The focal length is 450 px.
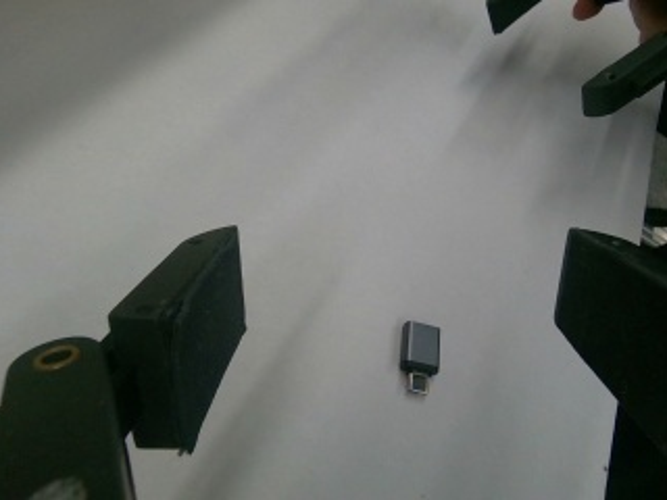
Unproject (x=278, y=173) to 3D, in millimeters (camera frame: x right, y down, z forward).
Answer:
(-24, -34, 202)

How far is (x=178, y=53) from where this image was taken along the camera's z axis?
0.220 meters

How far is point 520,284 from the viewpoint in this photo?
0.205 m

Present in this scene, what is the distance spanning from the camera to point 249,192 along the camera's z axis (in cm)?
19.3

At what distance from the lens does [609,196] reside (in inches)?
9.85

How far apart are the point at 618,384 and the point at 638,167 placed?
0.242 metres

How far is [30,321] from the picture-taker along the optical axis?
0.492ft

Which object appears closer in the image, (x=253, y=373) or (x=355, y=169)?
(x=253, y=373)

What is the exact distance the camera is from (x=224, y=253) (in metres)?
0.089

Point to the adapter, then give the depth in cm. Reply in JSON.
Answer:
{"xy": [420, 351], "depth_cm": 16.9}

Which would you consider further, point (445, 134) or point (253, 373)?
point (445, 134)

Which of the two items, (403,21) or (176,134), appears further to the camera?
(403,21)

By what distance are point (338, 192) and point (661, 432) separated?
153 millimetres

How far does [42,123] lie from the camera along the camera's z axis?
0.184 m

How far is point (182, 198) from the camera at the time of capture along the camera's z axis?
18.4 cm

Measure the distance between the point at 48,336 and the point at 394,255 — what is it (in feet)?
0.428

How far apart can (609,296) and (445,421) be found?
10.0 cm

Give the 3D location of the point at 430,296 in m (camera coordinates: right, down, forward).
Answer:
(0.041, 0.020, 0.191)
